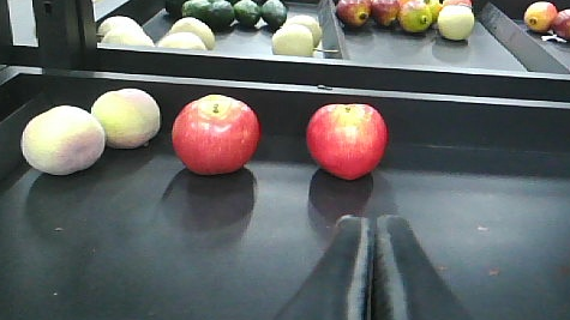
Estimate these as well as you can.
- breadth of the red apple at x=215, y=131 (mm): 100
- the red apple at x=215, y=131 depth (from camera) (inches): 27
